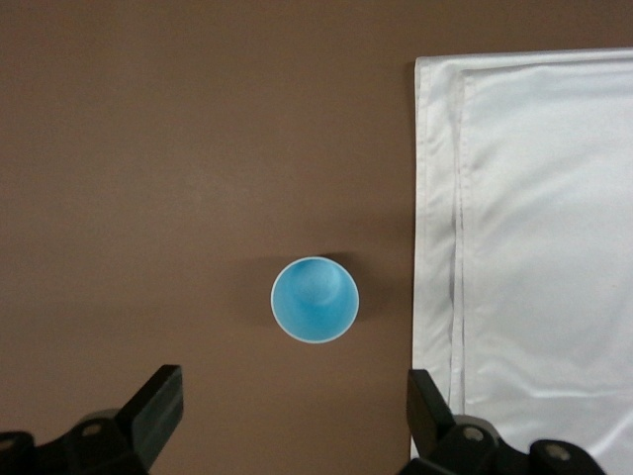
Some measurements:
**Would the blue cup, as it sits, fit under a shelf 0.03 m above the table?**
no

